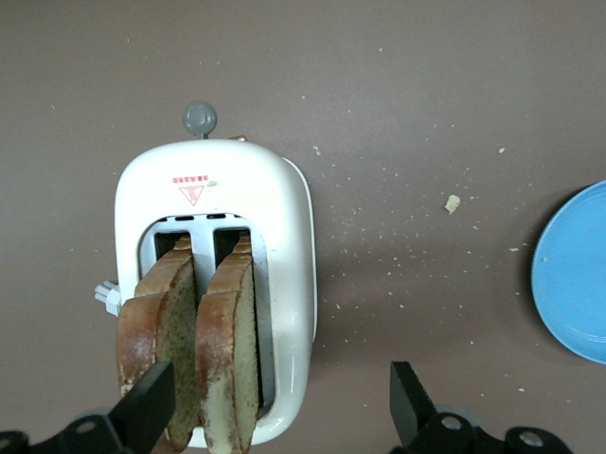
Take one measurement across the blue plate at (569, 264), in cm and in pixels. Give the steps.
True size ≈ 15.3 cm
Opposite edges: (569, 201), (569, 347)
Apparent size = 347 - 201 = 146 px
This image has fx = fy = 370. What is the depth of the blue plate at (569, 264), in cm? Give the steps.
Depth = focal length × true size / apparent size = 370 × 15.3 / 146 = 38.8 cm
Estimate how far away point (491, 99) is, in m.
0.381
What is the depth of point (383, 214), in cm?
39.8
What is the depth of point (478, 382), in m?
0.411
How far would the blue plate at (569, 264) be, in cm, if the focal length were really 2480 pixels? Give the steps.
Depth = focal length × true size / apparent size = 2480 × 15.3 / 146 = 259.9 cm
